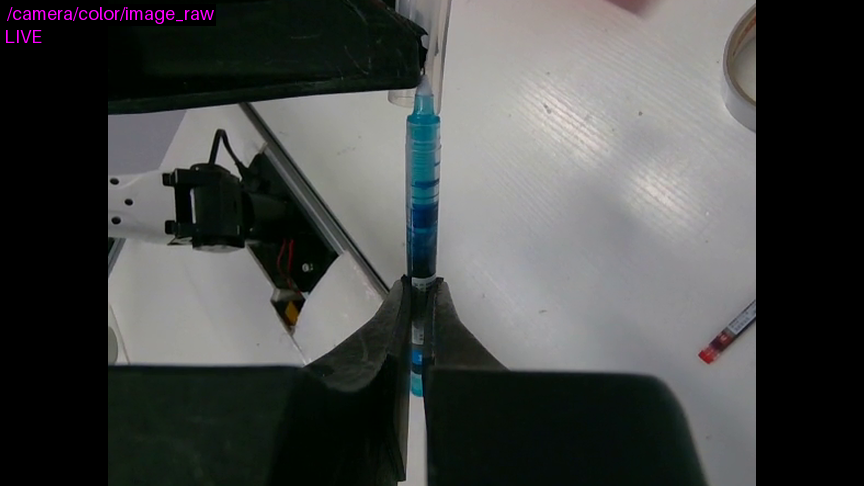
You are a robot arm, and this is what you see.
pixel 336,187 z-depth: 512 millimetres
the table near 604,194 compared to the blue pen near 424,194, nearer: the blue pen
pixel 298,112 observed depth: 551 millimetres
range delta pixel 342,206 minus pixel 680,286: 191 millimetres
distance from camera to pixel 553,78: 371 millimetres
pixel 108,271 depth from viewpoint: 840 millimetres
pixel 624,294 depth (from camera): 337 millimetres
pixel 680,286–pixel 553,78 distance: 201 millimetres
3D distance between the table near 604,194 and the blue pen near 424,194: 267 millimetres
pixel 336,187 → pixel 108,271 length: 624 millimetres
